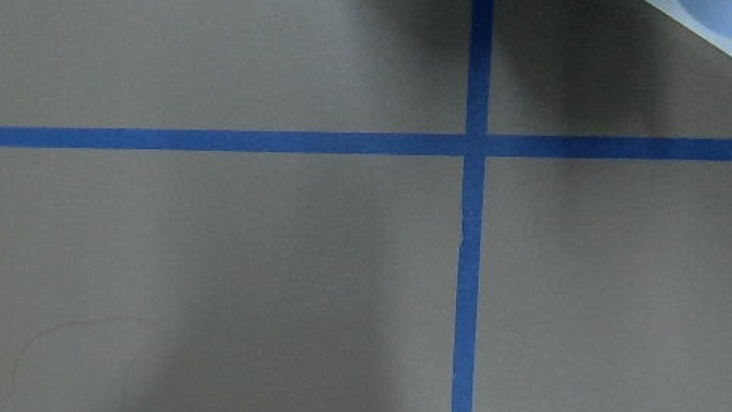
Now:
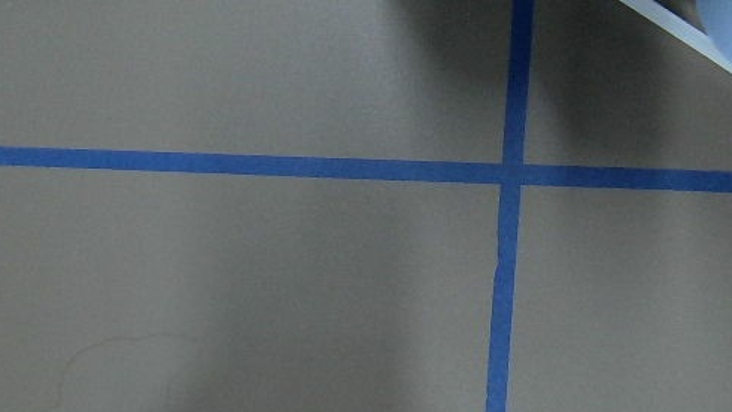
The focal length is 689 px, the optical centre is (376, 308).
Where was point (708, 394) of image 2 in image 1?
[680, 369]
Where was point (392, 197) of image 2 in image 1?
[353, 171]
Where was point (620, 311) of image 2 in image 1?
[589, 285]
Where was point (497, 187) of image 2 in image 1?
[460, 159]
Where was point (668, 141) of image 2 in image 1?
[636, 108]
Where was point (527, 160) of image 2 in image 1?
[490, 131]
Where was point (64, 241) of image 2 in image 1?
[15, 222]
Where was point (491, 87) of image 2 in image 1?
[453, 55]
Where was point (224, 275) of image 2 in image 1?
[181, 255]
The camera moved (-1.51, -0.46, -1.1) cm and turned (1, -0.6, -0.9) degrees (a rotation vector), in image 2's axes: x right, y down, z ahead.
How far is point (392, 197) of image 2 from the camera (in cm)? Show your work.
Match in image 1: (353, 171)
Lens distortion: small
Corrected for the turn = (353, 171) rotated by (-1, 0.6, 0.9) degrees = (362, 183)
Parallax in x = 362 - 392 = -30 px
Pixels from centre = 362 - 376 = -14 px
Depth = (focal length * move right - pixels from centre * move ahead) / parallax = (689 * (-1.51) - (-14) * (-1.1)) / (-30) = (-1040.39 - 15.4) / (-30) = -1055.79 / (-30) = 35.2 cm
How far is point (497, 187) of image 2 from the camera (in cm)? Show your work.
Match in image 1: (460, 159)
Lens distortion: small
Corrected for the turn = (460, 159) rotated by (-1, 0.6, 0.9) degrees = (469, 173)
Parallax in x = 469 - 497 = -28 px
Pixels from centre = 469 - 376 = 93 px
Depth = (focal length * move right - pixels from centre * move ahead) / parallax = (689 * (-1.51) - 93 * (-1.1)) / (-28) = (-1040.39 - (-102.3)) / (-28) = -938.09 / (-28) = 33.5 cm
